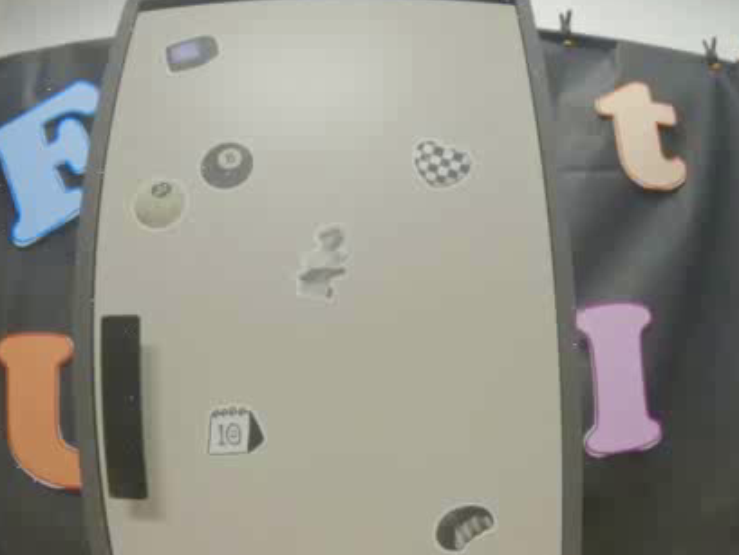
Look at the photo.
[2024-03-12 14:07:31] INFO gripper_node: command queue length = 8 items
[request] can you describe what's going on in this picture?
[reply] a pale door with a dark frame and handle fills the middle of the view, with several small stickers or magnets on it, like a checkered heart, pool balls and a calendar. behind it is a dark sheet with big colorful letters on both sides. the top of the sheet has a couple of clips on it.
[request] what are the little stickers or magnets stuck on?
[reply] a pale door with a dark frame
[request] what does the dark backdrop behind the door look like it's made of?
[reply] fabric or plastic sheeting
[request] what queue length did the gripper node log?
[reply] 8 items
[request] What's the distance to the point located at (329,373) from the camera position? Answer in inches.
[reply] 16.1 inches.
